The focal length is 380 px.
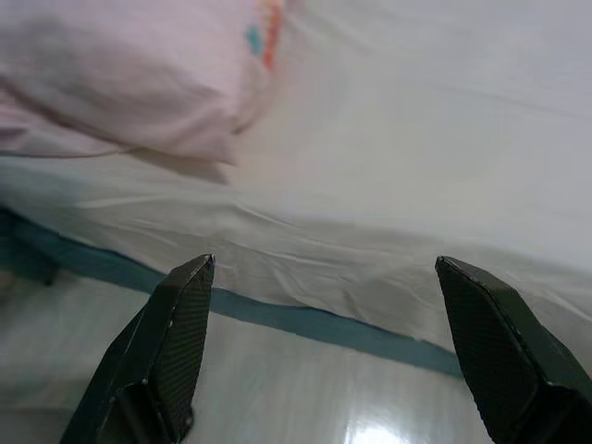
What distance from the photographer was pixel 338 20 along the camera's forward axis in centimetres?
49.3

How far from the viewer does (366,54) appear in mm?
458

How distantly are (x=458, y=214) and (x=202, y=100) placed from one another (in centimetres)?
26.2

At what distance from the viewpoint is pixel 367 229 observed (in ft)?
1.145

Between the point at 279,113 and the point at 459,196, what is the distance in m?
0.211

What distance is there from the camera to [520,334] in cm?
7.2

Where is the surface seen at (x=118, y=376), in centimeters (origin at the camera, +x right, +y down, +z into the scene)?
(-3.3, 3.0, 6.5)

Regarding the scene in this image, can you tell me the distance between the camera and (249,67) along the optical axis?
32.5 centimetres

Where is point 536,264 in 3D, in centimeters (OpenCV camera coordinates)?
(22.2, 4.9, 33.3)

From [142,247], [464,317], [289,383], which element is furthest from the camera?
[289,383]

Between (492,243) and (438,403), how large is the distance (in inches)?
17.84

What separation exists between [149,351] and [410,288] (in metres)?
0.345

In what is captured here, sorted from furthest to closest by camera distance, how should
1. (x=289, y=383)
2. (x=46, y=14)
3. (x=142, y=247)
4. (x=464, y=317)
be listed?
(x=289, y=383) → (x=142, y=247) → (x=46, y=14) → (x=464, y=317)

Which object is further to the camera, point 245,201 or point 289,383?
point 289,383

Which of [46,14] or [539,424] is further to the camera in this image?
[46,14]

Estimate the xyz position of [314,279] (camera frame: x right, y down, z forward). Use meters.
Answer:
(0.016, 0.076, 0.407)

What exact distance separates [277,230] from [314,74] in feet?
0.666

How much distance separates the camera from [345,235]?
1.167ft

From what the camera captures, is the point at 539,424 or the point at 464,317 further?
the point at 464,317

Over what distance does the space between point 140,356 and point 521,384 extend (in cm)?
7.4

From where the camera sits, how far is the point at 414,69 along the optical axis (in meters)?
0.445

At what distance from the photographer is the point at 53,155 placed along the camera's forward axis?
1.335 feet

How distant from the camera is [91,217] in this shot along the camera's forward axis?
452mm
